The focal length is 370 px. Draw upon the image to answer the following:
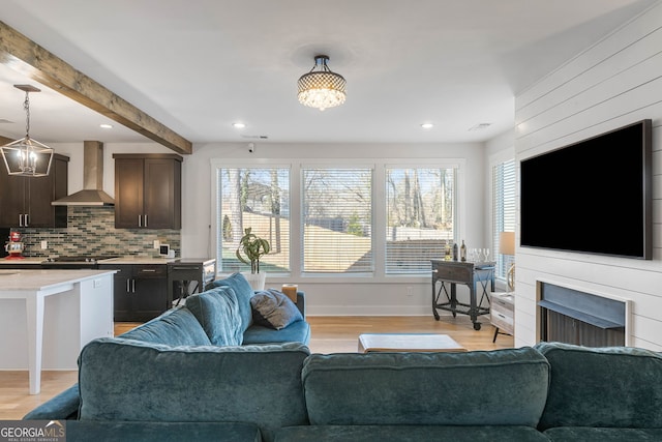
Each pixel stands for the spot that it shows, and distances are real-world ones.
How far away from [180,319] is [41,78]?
6.78 ft

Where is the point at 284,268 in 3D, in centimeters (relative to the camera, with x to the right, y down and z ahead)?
(-69, 71, 553)

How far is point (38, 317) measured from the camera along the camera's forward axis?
294cm

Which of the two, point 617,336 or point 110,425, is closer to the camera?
point 110,425

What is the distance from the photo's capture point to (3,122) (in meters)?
4.35

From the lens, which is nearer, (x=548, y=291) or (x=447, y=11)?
(x=447, y=11)

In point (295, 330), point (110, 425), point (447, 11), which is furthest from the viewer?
point (295, 330)

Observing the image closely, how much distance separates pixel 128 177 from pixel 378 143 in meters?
3.62

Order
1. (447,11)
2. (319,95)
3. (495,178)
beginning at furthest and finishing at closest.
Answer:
1. (495,178)
2. (319,95)
3. (447,11)

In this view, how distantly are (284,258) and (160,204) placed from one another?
6.30 ft

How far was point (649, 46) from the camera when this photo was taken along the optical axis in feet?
6.82

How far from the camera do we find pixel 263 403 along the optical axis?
44.9 inches

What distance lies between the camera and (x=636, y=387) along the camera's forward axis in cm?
113

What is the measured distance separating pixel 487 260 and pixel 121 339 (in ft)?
15.8

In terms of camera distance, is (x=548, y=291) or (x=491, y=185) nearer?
(x=548, y=291)

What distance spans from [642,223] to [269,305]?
8.67ft

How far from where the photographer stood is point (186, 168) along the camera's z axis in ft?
18.2

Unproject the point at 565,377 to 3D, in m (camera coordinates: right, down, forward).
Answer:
(0.73, 0.49, 1.15)

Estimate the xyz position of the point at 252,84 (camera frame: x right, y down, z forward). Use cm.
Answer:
(-68, -119, 321)

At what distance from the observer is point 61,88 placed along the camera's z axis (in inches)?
111

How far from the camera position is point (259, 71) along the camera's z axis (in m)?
2.95

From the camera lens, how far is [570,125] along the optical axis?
8.98ft

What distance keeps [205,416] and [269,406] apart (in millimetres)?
198
